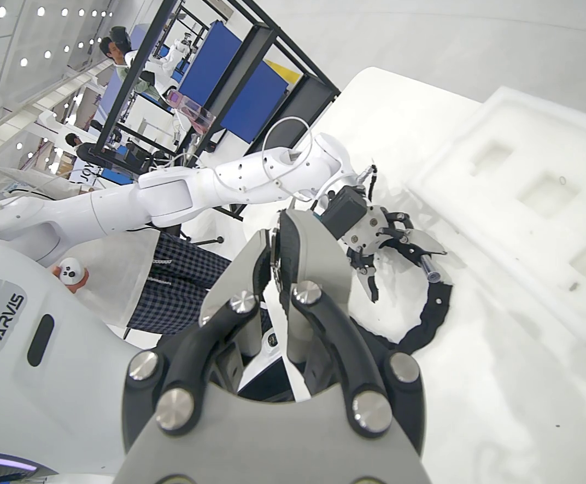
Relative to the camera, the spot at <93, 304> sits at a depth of 30.3 inches.
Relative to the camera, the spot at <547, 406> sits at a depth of 10.9 inches.
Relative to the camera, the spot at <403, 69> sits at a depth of 54.4 inches.
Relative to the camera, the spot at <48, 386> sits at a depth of 11.6 inches.
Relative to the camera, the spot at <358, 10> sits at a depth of 74.1 inches.
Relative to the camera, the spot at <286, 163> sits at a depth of 16.7 inches.
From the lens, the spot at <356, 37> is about 70.4 inches away.
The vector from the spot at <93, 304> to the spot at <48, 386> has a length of 22.5 inches.
